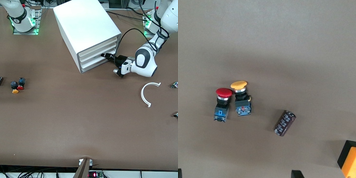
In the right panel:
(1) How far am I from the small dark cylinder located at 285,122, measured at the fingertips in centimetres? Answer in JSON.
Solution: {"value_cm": 30.8}
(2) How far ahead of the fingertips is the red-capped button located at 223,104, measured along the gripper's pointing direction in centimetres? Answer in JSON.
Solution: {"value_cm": 28.5}
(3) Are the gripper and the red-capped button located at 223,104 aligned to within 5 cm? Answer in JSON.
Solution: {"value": false}
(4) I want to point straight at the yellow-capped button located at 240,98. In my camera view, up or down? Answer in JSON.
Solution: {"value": "up"}
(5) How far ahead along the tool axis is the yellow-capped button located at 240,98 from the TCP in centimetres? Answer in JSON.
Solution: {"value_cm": 28.5}
